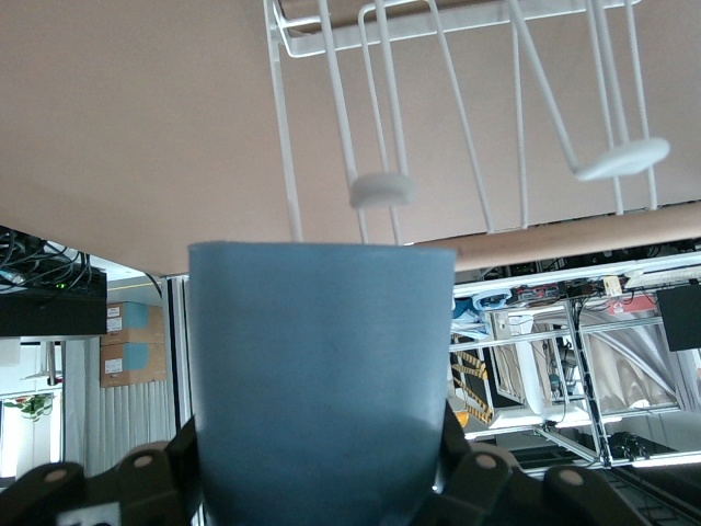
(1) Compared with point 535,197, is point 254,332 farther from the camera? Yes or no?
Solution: No
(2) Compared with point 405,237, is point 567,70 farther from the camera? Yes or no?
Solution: No
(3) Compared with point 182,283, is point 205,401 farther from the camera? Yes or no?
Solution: No
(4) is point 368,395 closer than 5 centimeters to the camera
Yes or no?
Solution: No
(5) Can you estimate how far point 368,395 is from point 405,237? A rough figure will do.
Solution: 73 centimeters
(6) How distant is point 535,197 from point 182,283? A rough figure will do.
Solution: 69 centimeters
